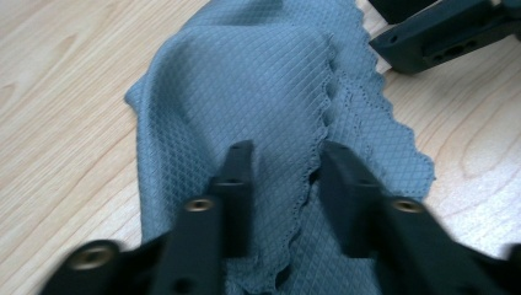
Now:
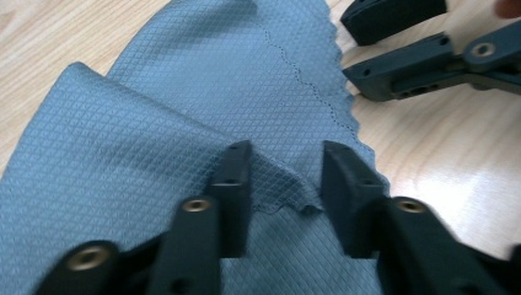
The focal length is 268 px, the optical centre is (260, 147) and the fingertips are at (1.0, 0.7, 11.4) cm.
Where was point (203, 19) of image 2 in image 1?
[232, 18]
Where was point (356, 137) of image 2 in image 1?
[392, 116]
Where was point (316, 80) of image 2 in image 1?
[344, 66]
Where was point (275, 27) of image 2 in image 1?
[301, 20]
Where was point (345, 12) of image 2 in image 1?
out of view
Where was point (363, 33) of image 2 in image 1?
[391, 9]
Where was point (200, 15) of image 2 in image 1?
[229, 15]
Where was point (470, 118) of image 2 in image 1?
out of view
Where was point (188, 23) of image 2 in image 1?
[218, 24]
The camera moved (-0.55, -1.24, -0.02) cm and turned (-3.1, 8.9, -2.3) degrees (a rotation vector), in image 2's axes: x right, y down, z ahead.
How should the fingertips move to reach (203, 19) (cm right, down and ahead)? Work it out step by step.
Same point in image 1: (232, 18)
Lens distortion: small
Corrected for the turn = (232, 18) rotated by (3.1, -8.9, 2.3) degrees = (193, -6)
Shift in y = -6 - 19 = -25 px
Pixels from centre = -6 - 147 = -153 px
Depth = (focal length · move down - pixels from centre · move ahead) / shift = (268 · (-1.24) - (-153) · (-0.02)) / (-25) = (-332.32 - 3.06) / (-25) = -335.38 / (-25) = 13.4 cm
Right of the camera = (x - centre x) · depth / focal length = (203 - 260) · 13.4 / 268 = -2.9 cm
Down from the camera = (y - centre y) · depth / focal length = (19 - 147) · 13.4 / 268 = -6.4 cm
Offset = (right, down, depth) - fingertips = (-2.9, -6.4, 13.4) - (1.0, 0.7, 11.4) = (-3.9, -7.1, 2.0) cm
Between the fingers? no
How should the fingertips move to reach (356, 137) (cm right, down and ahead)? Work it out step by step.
Same point in image 1: (392, 116)
Lens distortion: small
Corrected for the turn = (392, 116) rotated by (3.1, -8.9, 2.3) degrees = (346, 108)
Shift in y = 108 - 137 = -29 px
Pixels from centre = 108 - 147 = -39 px
Depth = (focal length · move down - pixels from centre · move ahead) / shift = (268 · (-1.24) - (-39) · (-0.02)) / (-29) = (-332.32 - 0.78) / (-29) = -333.1 / (-29) = 11.5 cm
Right of the camera = (x - centre x) · depth / focal length = (356 - 260) · 11.5 / 268 = 4.1 cm
Down from the camera = (y - centre y) · depth / focal length = (137 - 147) · 11.5 / 268 = -0.4 cm
Offset = (right, down, depth) - fingertips = (4.1, -0.4, 11.5) - (1.0, 0.7, 11.4) = (3.1, -1.1, 0.1) cm
Between the fingers? maybe
